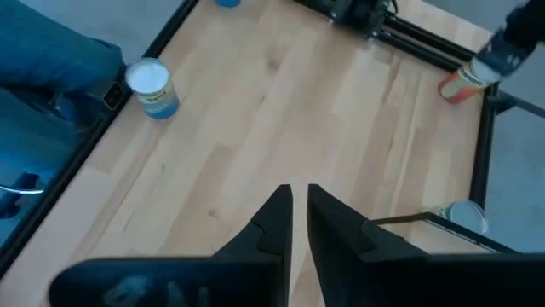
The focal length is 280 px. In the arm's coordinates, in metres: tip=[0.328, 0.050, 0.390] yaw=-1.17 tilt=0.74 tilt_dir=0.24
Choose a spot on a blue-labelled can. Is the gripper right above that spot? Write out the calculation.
Blue-labelled can: at (146, 75)
Where the gripper would land: (245, 247)
Offset right in the picture ≈ -0.179 m
Offset up in the picture ≈ 0.260 m
Picture right, in the arm's axes = (cos(yaw), sin(yaw)) = (cos(-1.17), sin(-1.17)) = (0.390, -0.921)
Picture up, in the arm's axes = (-sin(yaw), cos(yaw)) = (0.921, 0.390)
Move = offset right × picture right + offset up × picture up = -0.179 × (0.390, -0.921) + 0.260 × (0.921, 0.390) = (0.170, 0.266) m
New position = tip + move = (0.328, 0.050) + (0.170, 0.266) = (0.498, 0.316) m
Distance to move = √(0.170² + 0.266²) = 0.316 m
Lined up (within 0.02 m)? 0.316 ≥ 0.02, so no
